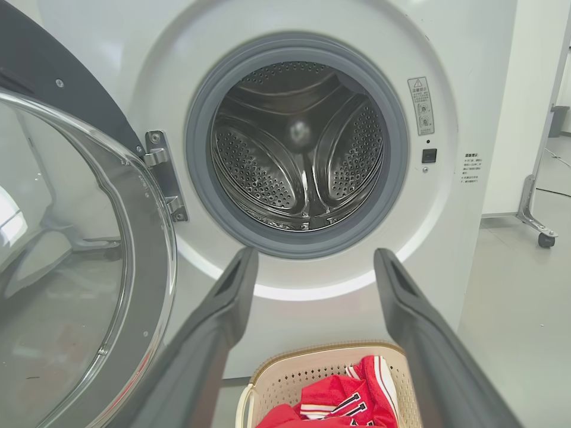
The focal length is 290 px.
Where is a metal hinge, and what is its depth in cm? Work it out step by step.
Position in the image: (157, 162)
Edges: (149, 131), (175, 221)
Apparent size = sqrt((175 - 149)^2 + (221 - 131)^2) = 94 px
Physical size: about 14.1 cm
Distance = focal length * physical size / apparent size = 290 * 14.1 / 94 = 43.5 cm
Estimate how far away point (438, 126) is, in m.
0.430
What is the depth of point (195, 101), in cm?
40.4
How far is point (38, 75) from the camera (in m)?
0.241
